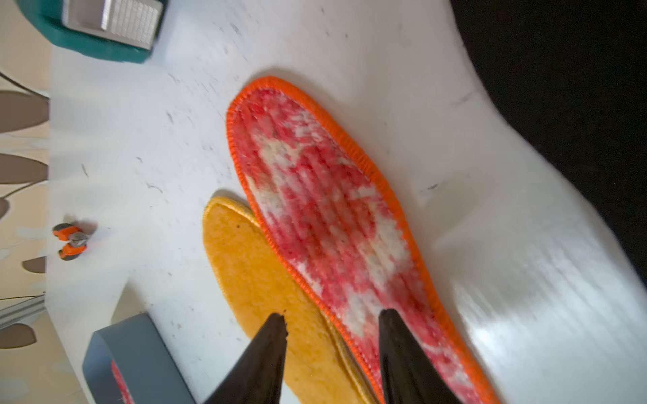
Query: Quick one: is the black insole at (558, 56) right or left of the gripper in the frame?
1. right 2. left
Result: 1
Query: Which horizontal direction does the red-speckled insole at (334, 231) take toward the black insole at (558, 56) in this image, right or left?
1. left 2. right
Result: 2
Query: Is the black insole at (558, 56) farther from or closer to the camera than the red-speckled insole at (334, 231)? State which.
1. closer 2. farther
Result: 1
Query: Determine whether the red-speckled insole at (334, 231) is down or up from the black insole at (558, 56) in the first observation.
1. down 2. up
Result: 1
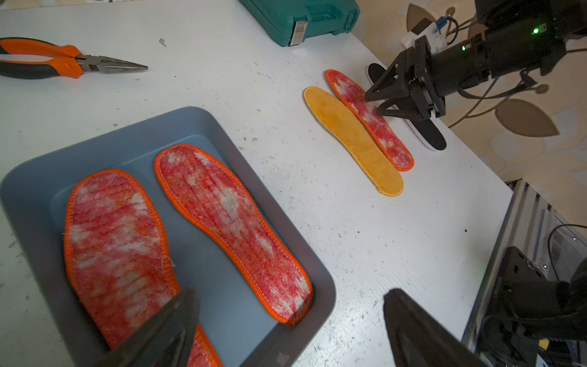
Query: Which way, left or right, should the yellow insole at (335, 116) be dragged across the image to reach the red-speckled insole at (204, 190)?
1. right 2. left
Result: 2
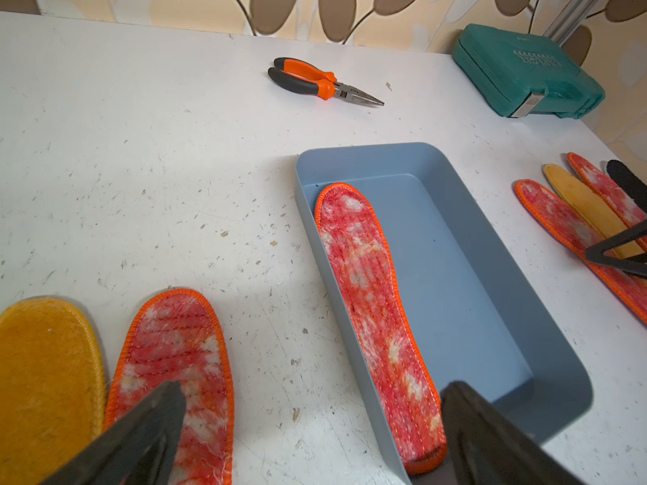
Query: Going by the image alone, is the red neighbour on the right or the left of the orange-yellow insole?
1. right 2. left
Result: 1
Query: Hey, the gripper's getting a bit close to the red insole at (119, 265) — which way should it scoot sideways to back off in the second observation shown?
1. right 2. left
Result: 1
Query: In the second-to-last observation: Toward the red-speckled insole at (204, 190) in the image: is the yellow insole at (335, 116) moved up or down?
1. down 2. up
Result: 1
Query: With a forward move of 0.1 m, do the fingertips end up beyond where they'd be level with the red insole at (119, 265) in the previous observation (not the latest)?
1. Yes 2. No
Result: 1
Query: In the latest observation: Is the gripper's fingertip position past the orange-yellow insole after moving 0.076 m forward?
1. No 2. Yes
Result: 2
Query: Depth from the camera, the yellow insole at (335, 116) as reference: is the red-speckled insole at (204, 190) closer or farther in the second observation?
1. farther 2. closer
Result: 2
